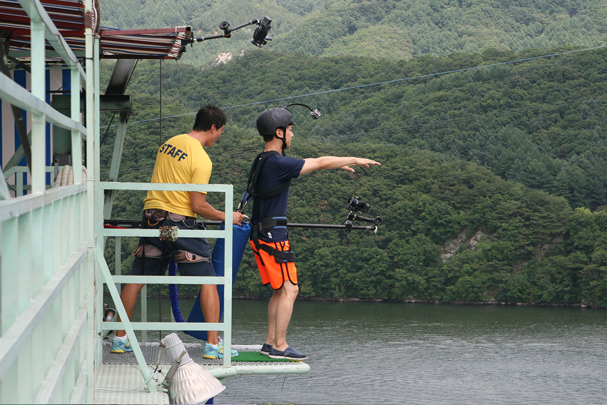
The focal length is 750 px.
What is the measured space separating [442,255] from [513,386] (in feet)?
75.1

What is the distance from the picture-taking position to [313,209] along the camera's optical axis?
191 ft

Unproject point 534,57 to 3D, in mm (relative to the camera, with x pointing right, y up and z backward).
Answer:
(22262, 13901, -72500)

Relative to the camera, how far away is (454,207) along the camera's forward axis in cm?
5869

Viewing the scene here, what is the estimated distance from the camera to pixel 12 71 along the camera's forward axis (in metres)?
6.20

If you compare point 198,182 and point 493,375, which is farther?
point 493,375

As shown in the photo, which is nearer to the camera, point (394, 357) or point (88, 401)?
point (88, 401)

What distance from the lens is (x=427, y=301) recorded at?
54938mm

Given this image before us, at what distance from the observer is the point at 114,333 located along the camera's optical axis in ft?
16.9

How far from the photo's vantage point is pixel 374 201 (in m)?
59.8

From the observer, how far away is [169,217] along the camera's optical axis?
3.93m

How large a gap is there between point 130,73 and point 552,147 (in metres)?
65.6

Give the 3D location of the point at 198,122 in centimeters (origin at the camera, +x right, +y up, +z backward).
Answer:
(-57, 44, -410)

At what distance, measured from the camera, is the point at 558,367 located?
3666cm

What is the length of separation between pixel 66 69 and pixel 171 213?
3262 mm

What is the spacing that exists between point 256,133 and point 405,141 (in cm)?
1418

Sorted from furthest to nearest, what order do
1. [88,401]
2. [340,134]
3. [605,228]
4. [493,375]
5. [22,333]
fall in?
[340,134], [605,228], [493,375], [88,401], [22,333]

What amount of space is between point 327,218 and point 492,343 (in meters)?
20.0

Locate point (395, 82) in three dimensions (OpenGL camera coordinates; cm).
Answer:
(936, 1212, -7644)

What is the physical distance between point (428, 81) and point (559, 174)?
20.1 m

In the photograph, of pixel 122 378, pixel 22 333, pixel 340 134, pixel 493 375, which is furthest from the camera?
pixel 340 134

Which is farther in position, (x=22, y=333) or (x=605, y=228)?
(x=605, y=228)

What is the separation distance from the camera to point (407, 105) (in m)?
72.6
